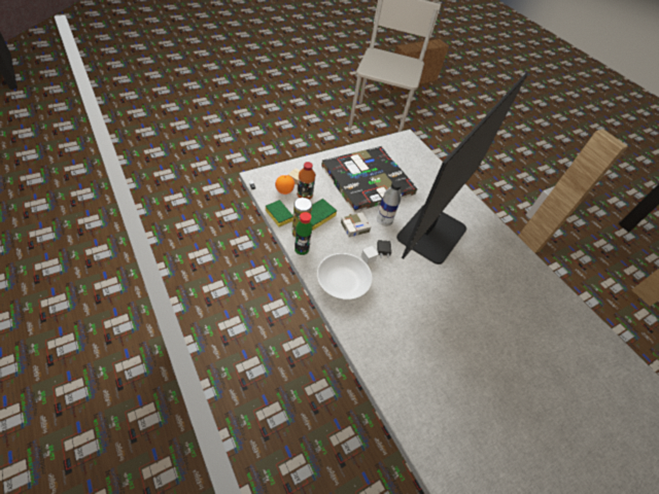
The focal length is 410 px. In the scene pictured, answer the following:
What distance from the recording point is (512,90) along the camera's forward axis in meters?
1.075

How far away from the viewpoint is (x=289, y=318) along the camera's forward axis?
2.099m

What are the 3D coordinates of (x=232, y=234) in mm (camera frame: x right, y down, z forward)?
(-569, -75, 2395)

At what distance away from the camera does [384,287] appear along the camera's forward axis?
1193mm

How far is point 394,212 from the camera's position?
130.3 centimetres

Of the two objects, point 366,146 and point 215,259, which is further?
point 215,259

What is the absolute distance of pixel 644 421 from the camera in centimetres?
103.5

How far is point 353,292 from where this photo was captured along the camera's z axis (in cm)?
116.0

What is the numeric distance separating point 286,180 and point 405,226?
41.6cm

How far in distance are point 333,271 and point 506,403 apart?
0.565 meters

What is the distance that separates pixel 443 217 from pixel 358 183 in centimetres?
31.0

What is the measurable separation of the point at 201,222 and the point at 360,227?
1.420 meters

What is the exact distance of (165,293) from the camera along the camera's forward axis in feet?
1.596

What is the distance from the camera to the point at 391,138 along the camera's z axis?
1.654 metres

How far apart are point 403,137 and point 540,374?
39.80 inches

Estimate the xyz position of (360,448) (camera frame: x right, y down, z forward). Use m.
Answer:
(0.135, 0.862, 1.754)

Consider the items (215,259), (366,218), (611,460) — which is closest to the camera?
(611,460)

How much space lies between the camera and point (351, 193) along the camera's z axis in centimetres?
137.7

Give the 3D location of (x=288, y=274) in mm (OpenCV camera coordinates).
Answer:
(-225, 151, 2268)

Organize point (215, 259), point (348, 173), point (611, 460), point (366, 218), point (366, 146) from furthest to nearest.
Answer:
point (215, 259)
point (366, 146)
point (348, 173)
point (366, 218)
point (611, 460)

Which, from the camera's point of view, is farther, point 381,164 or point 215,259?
point 215,259

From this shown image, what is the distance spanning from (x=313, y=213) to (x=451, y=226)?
1.524 feet

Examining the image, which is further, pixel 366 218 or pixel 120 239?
pixel 120 239
